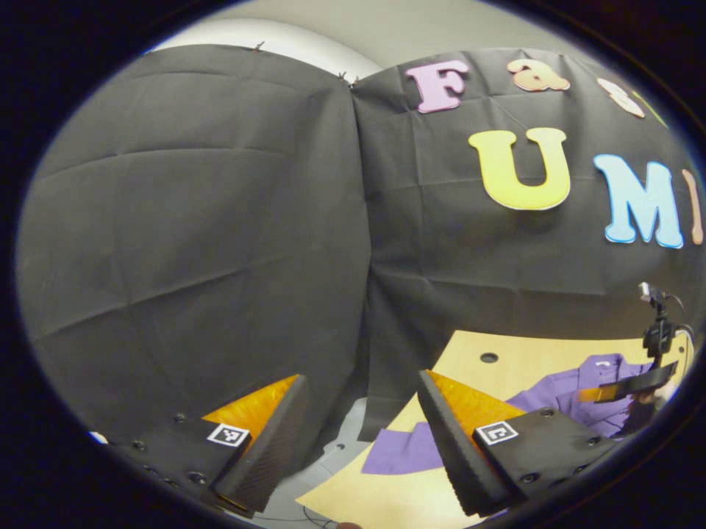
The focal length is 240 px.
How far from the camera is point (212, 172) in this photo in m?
0.534

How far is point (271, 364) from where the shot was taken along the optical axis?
0.681 metres

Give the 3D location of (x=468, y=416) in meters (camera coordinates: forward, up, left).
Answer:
(0.078, -0.081, -0.053)

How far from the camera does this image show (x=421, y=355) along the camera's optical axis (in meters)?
0.983

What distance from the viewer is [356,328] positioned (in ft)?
3.402

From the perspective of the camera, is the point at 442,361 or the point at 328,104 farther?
the point at 328,104

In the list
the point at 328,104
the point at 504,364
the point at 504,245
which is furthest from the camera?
the point at 328,104

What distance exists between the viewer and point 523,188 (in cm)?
59.5

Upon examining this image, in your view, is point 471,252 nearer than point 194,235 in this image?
No

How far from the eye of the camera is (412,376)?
3.354ft

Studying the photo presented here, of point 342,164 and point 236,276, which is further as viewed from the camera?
point 342,164

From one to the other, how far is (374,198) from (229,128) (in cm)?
70.7

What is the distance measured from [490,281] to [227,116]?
1088 millimetres

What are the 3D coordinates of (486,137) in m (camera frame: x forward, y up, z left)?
(0.648, 0.546, -0.486)

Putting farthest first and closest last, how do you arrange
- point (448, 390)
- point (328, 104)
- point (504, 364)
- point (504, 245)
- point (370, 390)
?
point (370, 390), point (328, 104), point (504, 245), point (504, 364), point (448, 390)

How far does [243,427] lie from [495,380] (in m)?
0.605

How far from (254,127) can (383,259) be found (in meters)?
0.813

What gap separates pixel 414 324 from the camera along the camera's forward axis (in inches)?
38.02

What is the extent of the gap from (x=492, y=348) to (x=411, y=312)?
41.8cm

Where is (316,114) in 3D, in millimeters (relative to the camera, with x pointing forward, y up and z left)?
(824, 741, 168)

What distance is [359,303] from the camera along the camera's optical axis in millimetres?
1053

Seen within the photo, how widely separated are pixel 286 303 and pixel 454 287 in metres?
0.604

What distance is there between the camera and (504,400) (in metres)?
0.359
